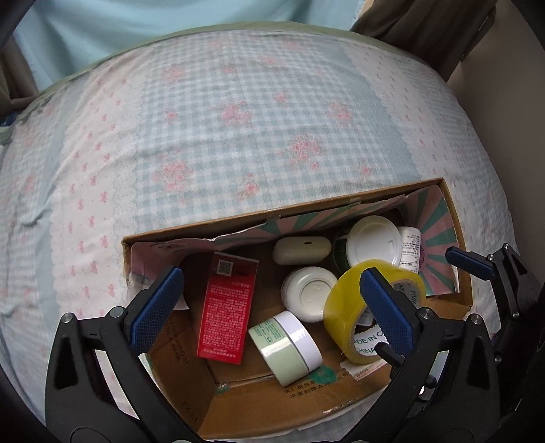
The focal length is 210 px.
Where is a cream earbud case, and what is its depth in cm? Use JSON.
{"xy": [301, 250], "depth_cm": 19.6}
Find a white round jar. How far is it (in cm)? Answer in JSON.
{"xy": [308, 293], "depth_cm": 17.5}
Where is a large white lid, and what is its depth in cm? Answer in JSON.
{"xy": [372, 241], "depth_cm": 18.9}
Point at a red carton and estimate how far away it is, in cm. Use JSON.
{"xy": [227, 307], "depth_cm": 16.3}
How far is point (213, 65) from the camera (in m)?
0.29
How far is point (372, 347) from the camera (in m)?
0.15
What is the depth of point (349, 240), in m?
0.19
